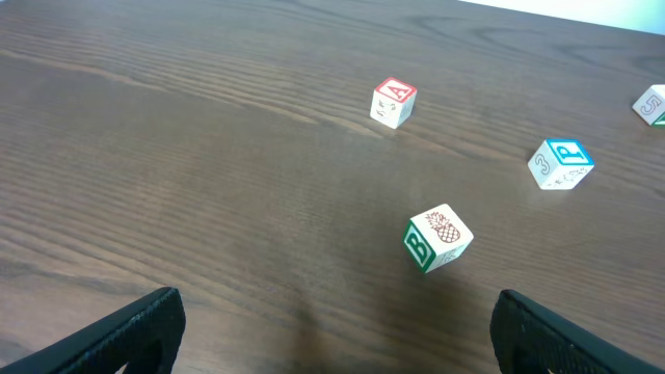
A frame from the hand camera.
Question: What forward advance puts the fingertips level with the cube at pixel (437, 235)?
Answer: Approx. 0.106 m

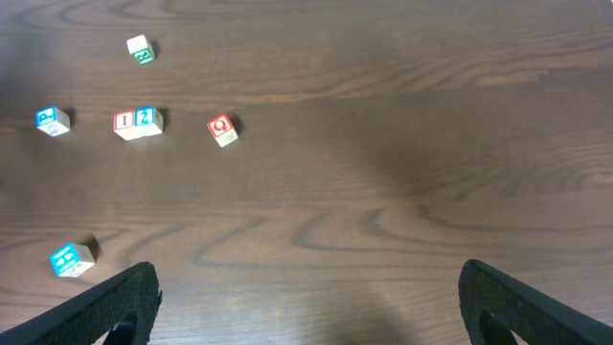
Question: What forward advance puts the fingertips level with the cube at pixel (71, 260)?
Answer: Approx. 0.232 m

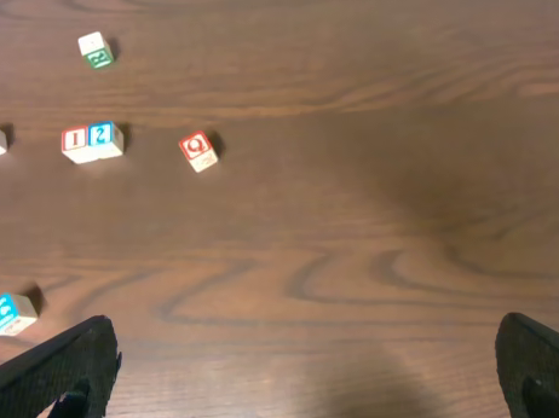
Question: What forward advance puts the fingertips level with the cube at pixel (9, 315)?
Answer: Approx. 0.231 m

